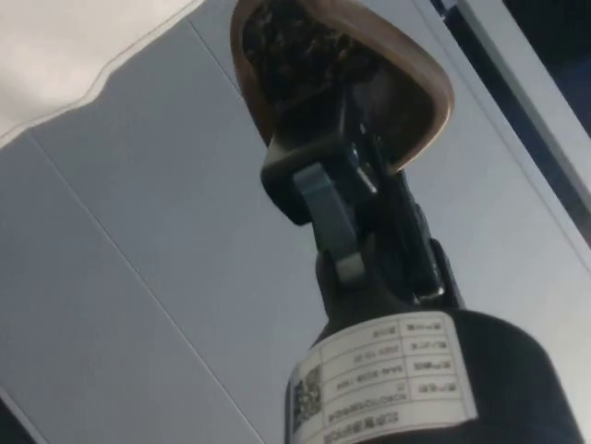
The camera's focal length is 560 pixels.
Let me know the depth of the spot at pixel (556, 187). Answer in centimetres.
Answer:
Depth: 124.6 centimetres.
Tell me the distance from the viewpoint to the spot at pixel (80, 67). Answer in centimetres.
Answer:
50.7 centimetres, roughly.
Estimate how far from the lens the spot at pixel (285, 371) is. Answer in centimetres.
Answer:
The camera is 121.0 centimetres from the spot at pixel (285, 371).
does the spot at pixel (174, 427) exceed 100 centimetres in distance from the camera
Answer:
yes
